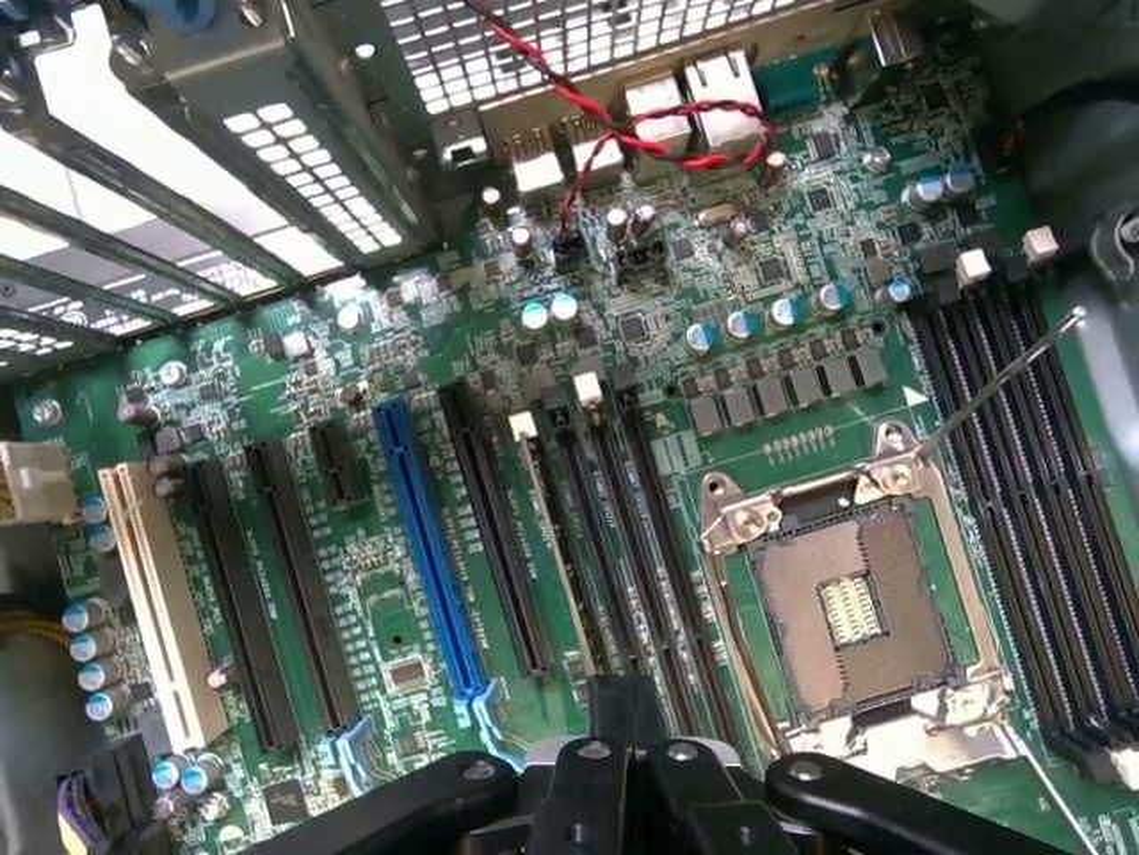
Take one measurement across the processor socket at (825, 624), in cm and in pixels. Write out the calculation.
Real span ≈ 8.0 cm
Edges: (726, 653), (978, 580)
Span in pixels = √((978 − 726)² + (653 − 580)²) = 262 px
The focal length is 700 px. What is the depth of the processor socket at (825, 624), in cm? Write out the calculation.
Depth = focal length × real span ÷ span in pixels = 700 × 8.0 ÷ 262 = 21.4 cm
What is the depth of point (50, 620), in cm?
20.9
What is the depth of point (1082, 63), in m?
0.18
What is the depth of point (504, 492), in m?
0.21
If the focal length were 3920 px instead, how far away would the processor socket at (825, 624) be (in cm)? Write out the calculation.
Depth = focal length × real span ÷ span in pixels = 3920 × 8.0 ÷ 262 = 119.7 cm
